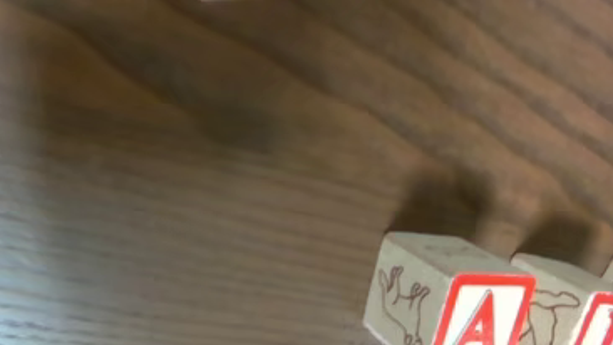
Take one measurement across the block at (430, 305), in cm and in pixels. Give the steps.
True size: about 4.0 cm
Opposite edges: (371, 288), (517, 330)
Size in the image = sqrt((517 - 371)^2 + (330 - 288)^2) = 152 px
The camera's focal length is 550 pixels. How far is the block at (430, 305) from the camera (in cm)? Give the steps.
Distance from the camera = focal length * true size / size in the image = 550 * 4.0 / 152 = 14.5 cm
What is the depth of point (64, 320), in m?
0.129
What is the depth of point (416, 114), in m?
0.151
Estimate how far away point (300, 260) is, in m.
0.150
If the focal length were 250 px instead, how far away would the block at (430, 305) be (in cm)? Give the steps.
Distance from the camera = focal length * true size / size in the image = 250 * 4.0 / 152 = 6.6 cm
